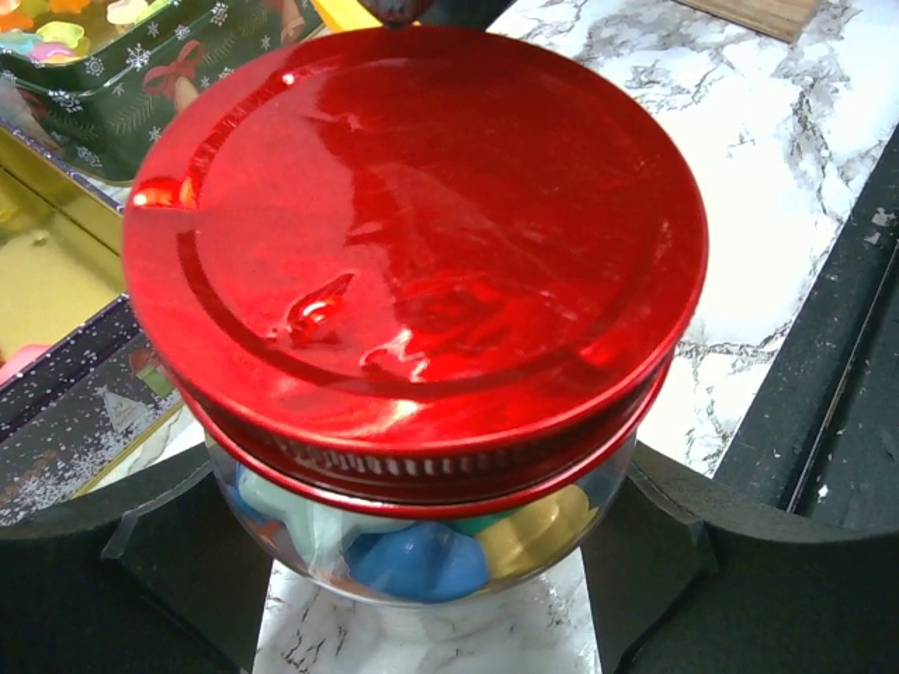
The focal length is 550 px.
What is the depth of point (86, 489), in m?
0.17
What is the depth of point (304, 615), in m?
0.15
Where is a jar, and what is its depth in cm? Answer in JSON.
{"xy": [416, 246], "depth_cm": 5.5}
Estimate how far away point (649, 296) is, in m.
0.05
